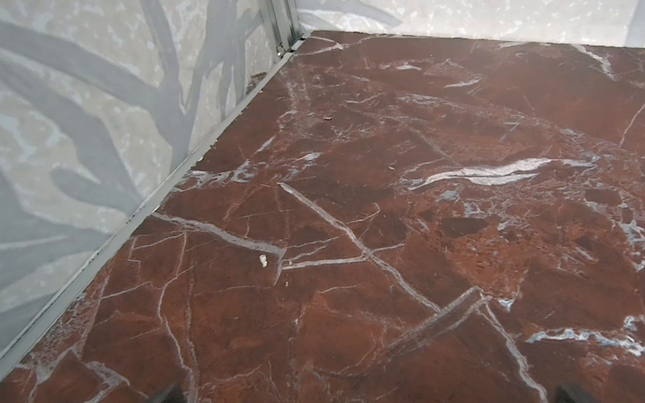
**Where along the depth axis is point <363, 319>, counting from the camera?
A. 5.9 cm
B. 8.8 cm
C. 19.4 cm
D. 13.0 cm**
C

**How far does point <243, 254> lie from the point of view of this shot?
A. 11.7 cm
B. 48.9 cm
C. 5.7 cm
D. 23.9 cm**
D

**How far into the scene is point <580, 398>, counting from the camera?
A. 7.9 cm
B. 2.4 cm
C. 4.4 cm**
A

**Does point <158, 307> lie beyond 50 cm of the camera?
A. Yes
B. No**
B

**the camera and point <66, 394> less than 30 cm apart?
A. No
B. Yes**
B

